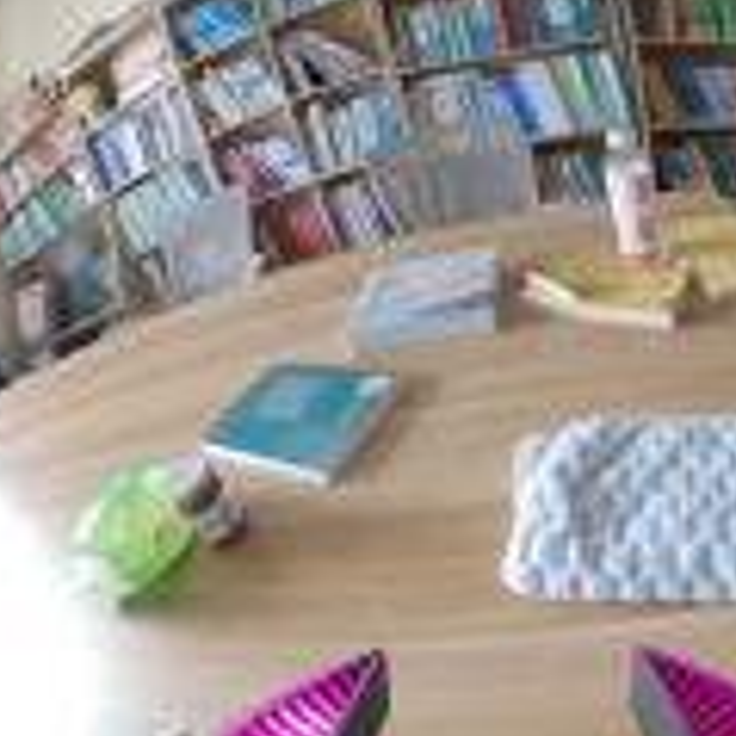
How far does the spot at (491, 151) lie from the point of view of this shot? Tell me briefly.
The spot at (491, 151) lies at roughly 145.7 cm from the camera.

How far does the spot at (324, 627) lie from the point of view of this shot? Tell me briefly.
The spot at (324, 627) lies at roughly 41.6 cm from the camera.

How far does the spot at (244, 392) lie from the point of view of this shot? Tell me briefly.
The spot at (244, 392) lies at roughly 77.7 cm from the camera.

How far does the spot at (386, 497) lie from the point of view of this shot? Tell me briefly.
The spot at (386, 497) lies at roughly 51.9 cm from the camera.

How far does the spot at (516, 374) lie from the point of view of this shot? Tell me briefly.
The spot at (516, 374) lies at roughly 61.0 cm from the camera.

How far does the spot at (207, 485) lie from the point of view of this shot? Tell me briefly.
The spot at (207, 485) lies at roughly 50.9 cm from the camera.

